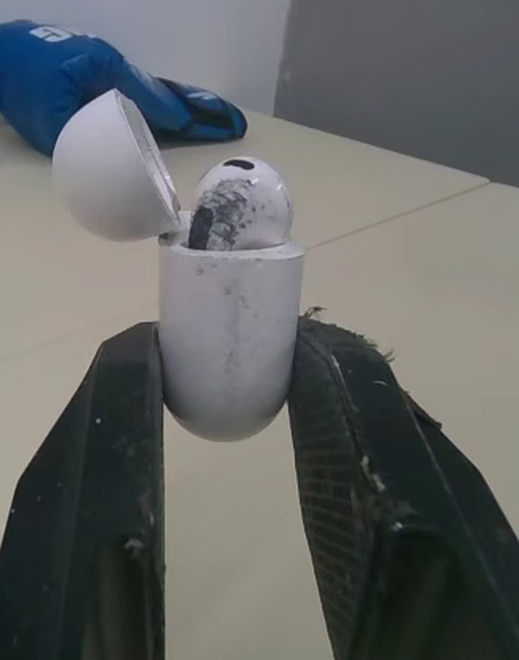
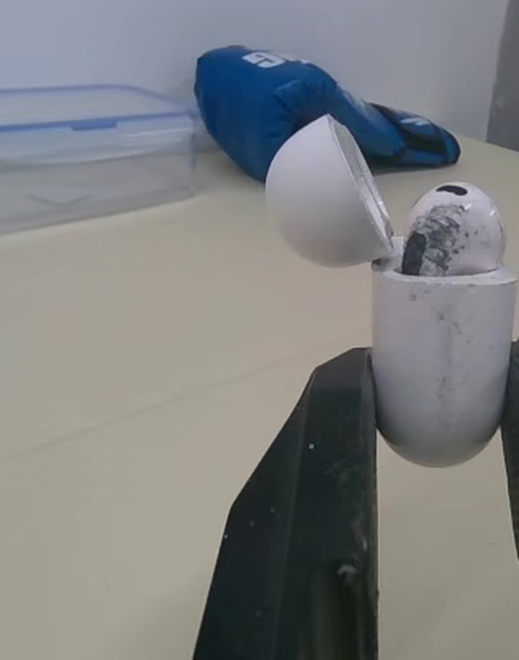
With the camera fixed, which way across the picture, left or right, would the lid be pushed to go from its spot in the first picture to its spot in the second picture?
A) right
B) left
A)
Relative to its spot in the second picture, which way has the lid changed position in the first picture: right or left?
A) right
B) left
B)
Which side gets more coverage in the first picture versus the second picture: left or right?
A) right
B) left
A)
